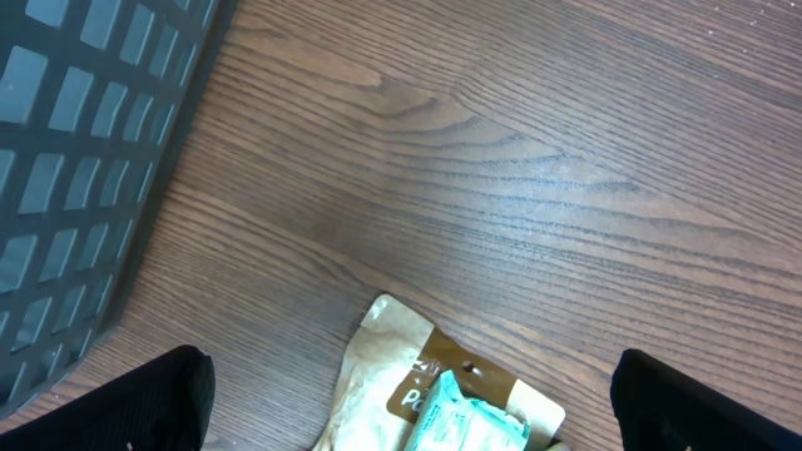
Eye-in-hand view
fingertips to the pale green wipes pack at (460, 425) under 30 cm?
Yes
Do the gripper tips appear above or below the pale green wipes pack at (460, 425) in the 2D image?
Above
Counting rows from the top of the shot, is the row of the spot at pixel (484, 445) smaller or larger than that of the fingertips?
Larger
